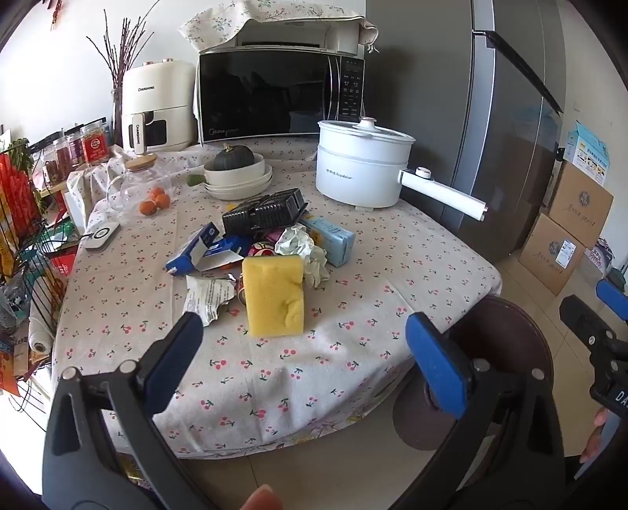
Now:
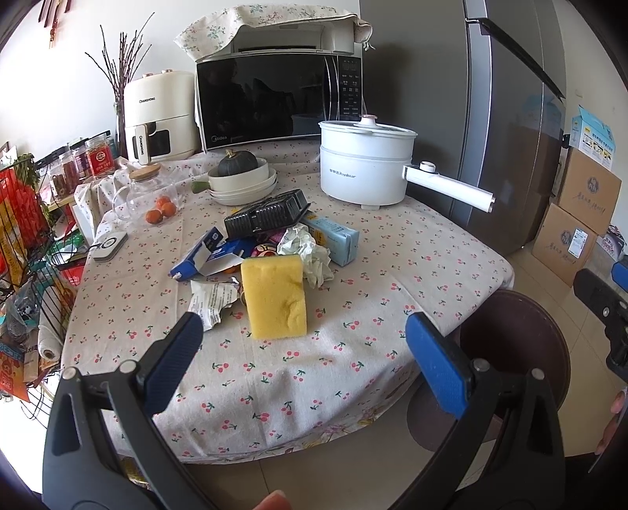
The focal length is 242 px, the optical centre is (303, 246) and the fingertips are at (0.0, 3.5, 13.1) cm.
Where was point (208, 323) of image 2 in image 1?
[205, 320]
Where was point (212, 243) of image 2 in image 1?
[209, 239]
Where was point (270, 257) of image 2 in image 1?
[269, 256]
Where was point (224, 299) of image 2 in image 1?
[221, 296]
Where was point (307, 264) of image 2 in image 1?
[306, 264]
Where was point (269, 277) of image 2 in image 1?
[270, 277]
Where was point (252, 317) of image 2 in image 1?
[251, 315]
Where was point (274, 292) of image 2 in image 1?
[274, 292]
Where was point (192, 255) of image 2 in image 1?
[188, 251]
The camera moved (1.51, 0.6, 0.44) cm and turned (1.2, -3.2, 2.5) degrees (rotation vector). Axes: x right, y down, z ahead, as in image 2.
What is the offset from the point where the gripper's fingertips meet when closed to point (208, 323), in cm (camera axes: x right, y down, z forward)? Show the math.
Same point in image 1: (205, 320)
Lens distortion: small
Without the rotation = (205, 320) rotated by (-1.2, 3.2, -2.5) degrees = (223, 328)
Shift in x = 223 - 208 = 15 px
Pixels from centre = 223 - 303 = -80 px
Depth = (focal length · move right - pixels from centre · move ahead) / shift = (242 · 1.51 - (-80) · 0.44) / 15 = (365.42 - (-35.2)) / 15 = 400.62 / 15 = 26.7 cm
Right of the camera ≈ -11.5 cm
Down from the camera ≈ 9.4 cm
Offset = (right, down, depth) - fingertips = (-11.5, 9.4, 26.7) - (0.0, 3.5, 13.1) = (-11.5, 5.9, 13.6) cm
Between the fingers? no
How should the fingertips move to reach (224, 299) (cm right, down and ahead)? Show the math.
Same point in image 1: (221, 296)
Lens distortion: small
Without the rotation = (221, 296) rotated by (-1.2, 3.2, -2.5) degrees = (238, 304)
Shift in x = 238 - 224 = 14 px
Pixels from centre = 238 - 303 = -65 px
Depth = (focal length · move right - pixels from centre · move ahead) / shift = (242 · 1.51 - (-65) · 0.44) / 14 = (365.42 - (-28.6)) / 14 = 394.02 / 14 = 28.1 cm
Right of the camera ≈ -9.7 cm
Down from the camera ≈ 6.5 cm
Offset = (right, down, depth) - fingertips = (-9.7, 6.5, 28.1) - (0.0, 3.5, 13.1) = (-9.7, 3.0, 15.0) cm
Between the fingers? no
